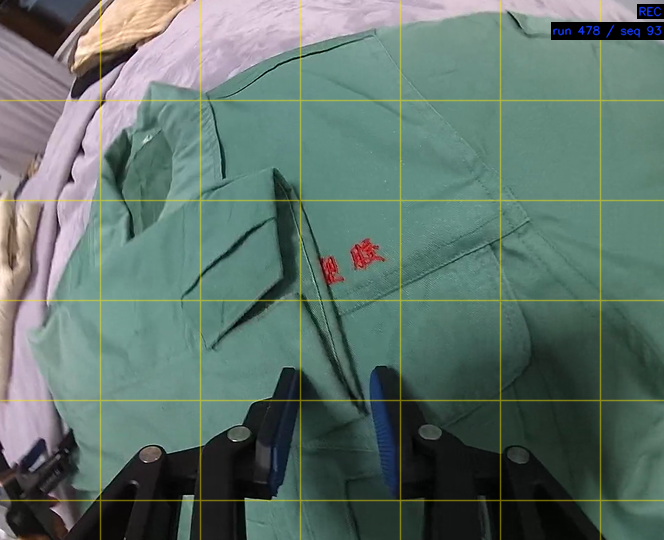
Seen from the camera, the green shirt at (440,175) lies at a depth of 4.8 in.
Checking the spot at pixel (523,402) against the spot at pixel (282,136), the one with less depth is the spot at pixel (523,402).
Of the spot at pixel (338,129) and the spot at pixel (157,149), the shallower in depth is the spot at pixel (338,129).
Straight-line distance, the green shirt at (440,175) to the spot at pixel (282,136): 3.9 in.
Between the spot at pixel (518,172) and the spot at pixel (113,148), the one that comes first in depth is the spot at pixel (518,172).
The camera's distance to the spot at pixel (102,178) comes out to 8.1 in.
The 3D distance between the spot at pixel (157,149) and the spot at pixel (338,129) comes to 6.4 in.
